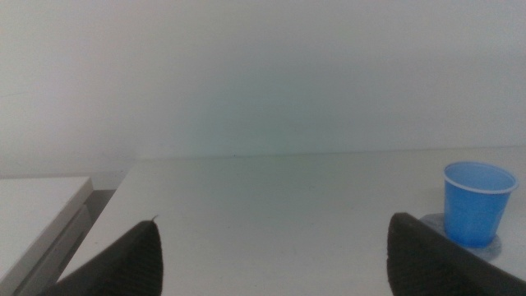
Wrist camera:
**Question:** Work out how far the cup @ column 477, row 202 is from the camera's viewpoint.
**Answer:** 386 mm

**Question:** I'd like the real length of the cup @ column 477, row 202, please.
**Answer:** 93 mm

